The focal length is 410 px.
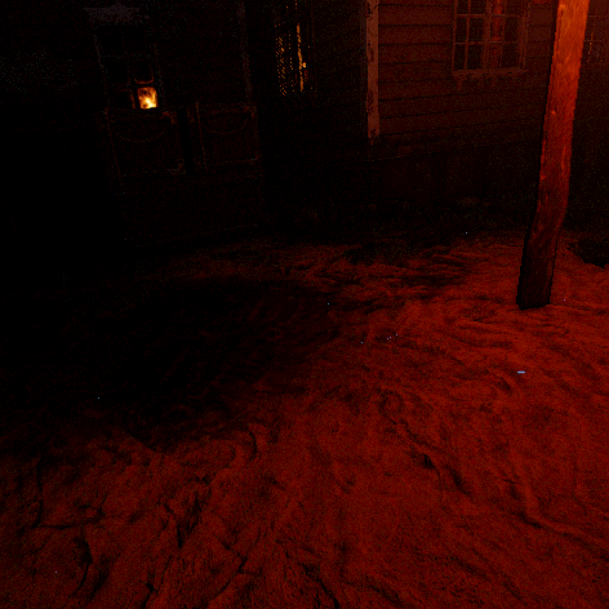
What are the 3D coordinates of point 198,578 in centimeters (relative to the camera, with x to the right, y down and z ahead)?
(-37, 93, 147)

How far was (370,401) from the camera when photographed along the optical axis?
229 cm

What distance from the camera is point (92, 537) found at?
5.21 feet

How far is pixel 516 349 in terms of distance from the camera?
8.85 feet

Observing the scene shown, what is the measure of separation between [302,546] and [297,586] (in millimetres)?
142

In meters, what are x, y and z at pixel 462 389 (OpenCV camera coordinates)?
(0.85, 0.45, 2.34)

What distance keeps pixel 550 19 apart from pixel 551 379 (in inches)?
249

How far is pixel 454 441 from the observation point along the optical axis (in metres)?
1.99

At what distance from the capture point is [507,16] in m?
5.75

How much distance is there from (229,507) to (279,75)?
731cm

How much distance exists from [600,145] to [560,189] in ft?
17.7

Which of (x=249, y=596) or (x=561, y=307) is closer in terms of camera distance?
(x=249, y=596)

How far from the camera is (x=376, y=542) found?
1.57 meters

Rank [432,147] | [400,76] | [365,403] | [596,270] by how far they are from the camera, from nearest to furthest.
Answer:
[365,403] → [596,270] → [400,76] → [432,147]

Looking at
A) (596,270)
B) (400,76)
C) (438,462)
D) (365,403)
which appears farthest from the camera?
(400,76)

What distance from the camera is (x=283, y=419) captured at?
2.20 meters

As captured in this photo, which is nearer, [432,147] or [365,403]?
[365,403]

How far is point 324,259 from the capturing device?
4586 millimetres

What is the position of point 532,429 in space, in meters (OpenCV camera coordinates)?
(1.06, 0.58, 2.07)

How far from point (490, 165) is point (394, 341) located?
16.7ft

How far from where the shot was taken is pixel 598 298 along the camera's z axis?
325 cm

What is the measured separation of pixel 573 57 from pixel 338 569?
3.00m

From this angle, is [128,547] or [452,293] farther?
[452,293]
